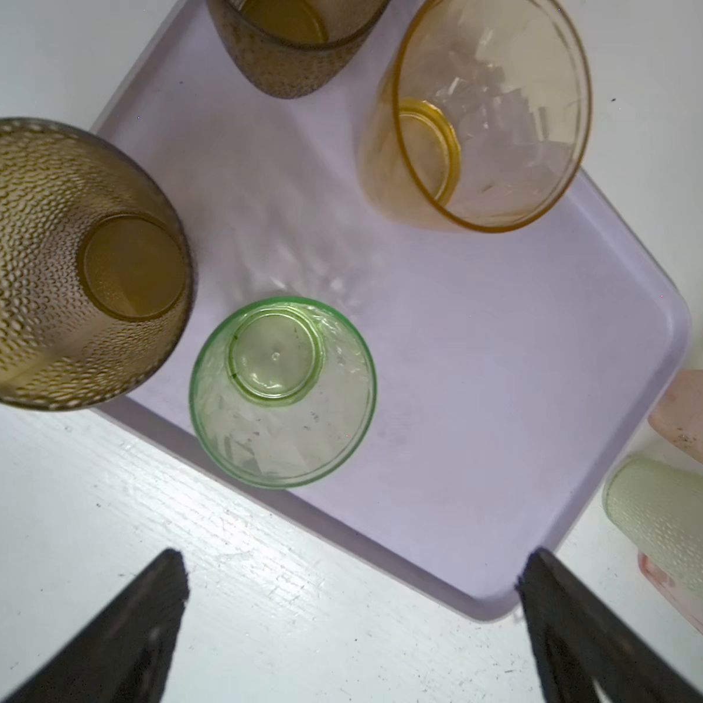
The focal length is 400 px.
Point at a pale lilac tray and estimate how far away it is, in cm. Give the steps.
Location: (527, 333)
Endpoints: (108, 106), (621, 448)
Apparent size = sqrt((621 - 108)^2 + (448 - 106)^2) = 617 px
True size: about 38.7 cm
Depth = focal length * true size / apparent size = 400 * 38.7 / 617 = 25.1 cm
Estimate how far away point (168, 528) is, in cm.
23.4
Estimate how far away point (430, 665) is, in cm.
30.2
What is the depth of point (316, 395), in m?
0.228
